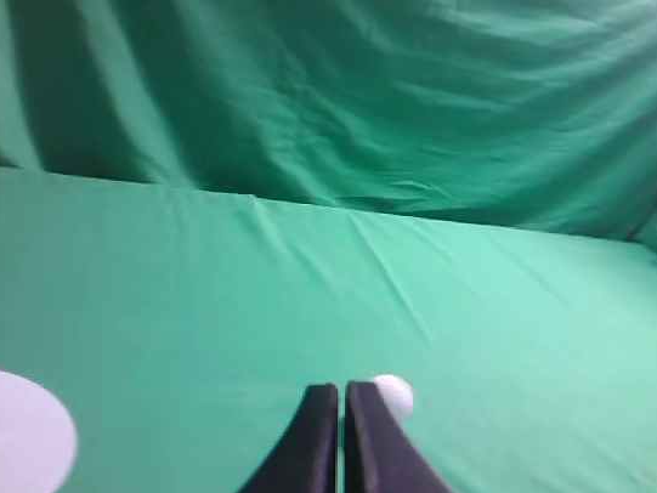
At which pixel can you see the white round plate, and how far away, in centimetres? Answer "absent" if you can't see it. (0, 449), 33.7 centimetres
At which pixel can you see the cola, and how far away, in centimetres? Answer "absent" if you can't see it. absent
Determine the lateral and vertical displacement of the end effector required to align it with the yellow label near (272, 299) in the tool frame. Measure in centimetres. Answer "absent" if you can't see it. absent
